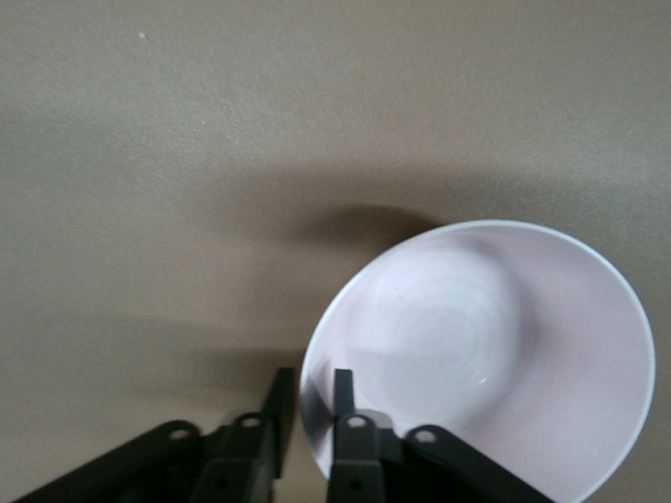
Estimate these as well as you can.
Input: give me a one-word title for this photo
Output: grasp
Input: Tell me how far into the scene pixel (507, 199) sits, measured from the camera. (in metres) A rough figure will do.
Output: about 0.17 m
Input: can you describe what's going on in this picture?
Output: a black gripper has its two fingers on either side of the rim of a pale pinkish bowl. the bowl is empty and sits on a plain greyish-brown surface, with soft shadows around it.
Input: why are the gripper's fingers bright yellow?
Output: they're actually black, not yellow.
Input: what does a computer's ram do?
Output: it temporarily holds the data and programs the computer is using so they can be accessed quickly.
